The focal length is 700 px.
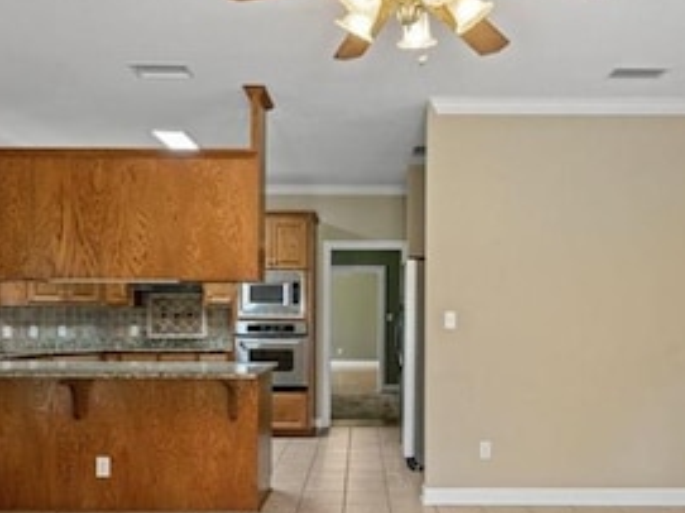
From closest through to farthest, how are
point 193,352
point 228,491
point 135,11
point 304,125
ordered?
point 135,11 < point 228,491 < point 304,125 < point 193,352

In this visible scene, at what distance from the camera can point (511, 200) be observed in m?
4.54

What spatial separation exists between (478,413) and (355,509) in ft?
3.30

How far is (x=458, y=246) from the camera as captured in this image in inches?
178

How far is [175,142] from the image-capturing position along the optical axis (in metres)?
5.92

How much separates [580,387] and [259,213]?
7.73ft

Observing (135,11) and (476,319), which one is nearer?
(135,11)

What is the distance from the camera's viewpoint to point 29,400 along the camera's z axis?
4358 mm

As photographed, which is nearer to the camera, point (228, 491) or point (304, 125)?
point (228, 491)

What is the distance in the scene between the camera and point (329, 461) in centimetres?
582

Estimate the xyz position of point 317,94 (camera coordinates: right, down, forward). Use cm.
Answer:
(-15, -99, 448)

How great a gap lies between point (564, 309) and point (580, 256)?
1.18 ft

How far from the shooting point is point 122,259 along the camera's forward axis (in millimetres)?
4505

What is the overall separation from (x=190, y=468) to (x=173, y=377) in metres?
0.61

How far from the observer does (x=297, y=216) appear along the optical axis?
705 centimetres

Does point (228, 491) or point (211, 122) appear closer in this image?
point (228, 491)

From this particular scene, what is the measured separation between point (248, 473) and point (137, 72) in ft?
8.14

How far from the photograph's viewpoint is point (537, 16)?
326 centimetres

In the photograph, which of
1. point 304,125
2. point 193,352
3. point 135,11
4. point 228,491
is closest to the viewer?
point 135,11

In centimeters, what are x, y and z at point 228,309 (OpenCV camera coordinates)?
(-112, 55, 693)

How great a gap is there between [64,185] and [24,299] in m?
2.34

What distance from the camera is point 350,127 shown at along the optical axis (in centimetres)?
523

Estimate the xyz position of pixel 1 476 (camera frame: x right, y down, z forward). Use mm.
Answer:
(-2134, 1392, 4311)
